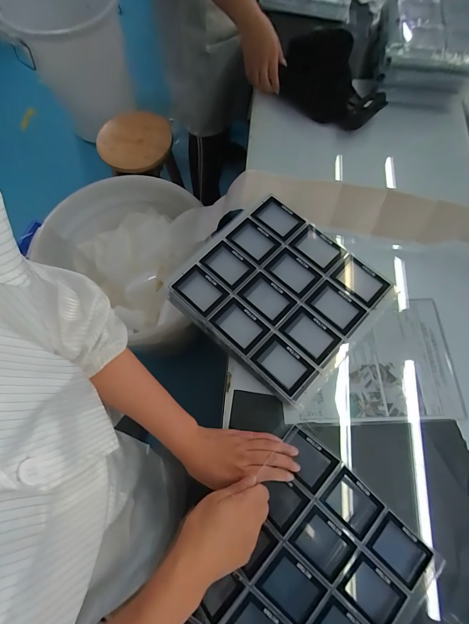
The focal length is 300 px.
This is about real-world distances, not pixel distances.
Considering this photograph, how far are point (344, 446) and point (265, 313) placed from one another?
25.0 centimetres

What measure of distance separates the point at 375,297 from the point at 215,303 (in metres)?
0.273

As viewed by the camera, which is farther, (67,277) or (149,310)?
(149,310)

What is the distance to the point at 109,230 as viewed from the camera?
1.008 metres

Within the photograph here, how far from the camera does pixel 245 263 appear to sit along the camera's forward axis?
54.2 centimetres

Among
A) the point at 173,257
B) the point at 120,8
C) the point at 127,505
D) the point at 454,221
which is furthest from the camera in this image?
the point at 120,8

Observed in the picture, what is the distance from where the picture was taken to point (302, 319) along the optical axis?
509 millimetres

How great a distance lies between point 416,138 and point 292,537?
0.997 metres

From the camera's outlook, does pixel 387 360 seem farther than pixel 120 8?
No

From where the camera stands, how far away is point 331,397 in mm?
510

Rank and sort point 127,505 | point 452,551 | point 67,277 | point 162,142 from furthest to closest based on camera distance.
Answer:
point 162,142 > point 452,551 > point 127,505 > point 67,277

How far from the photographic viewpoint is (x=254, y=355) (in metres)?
0.478

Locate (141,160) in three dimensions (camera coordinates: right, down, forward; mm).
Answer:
(-360, -575, 1147)

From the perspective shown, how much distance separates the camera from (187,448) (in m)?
0.410

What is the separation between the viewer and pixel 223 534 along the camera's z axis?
12.25 inches

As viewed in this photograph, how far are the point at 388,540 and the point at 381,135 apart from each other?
925 mm

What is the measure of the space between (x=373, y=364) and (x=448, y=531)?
0.271 meters

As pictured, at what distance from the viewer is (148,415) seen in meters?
0.391

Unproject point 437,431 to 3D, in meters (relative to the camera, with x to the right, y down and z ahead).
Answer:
(0.331, 0.199, 0.503)

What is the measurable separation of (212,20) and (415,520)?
1.176 m

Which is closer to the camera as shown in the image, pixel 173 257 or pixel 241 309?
pixel 241 309

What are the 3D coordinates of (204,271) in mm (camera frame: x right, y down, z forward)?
(-55, -70, 532)

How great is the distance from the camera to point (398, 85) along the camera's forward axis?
0.712 m
